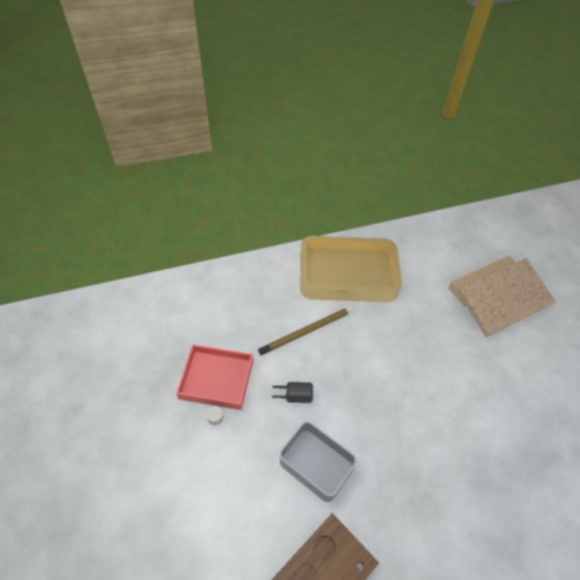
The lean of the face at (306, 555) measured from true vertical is 90 degrees.
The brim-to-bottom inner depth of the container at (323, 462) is 25 millimetres.
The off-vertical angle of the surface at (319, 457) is 90 degrees.
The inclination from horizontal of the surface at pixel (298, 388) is 1 degree.
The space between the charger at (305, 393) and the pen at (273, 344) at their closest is 47 millimetres.
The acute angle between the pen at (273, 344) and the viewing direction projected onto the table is 59 degrees.
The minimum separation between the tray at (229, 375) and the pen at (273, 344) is 10 millimetres.
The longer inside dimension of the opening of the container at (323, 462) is 69 millimetres.
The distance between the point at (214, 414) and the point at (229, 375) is 58 millimetres.
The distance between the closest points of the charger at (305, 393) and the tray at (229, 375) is 32 millimetres.
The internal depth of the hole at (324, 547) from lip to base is 6 millimetres.
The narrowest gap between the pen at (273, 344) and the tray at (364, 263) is 13 millimetres.
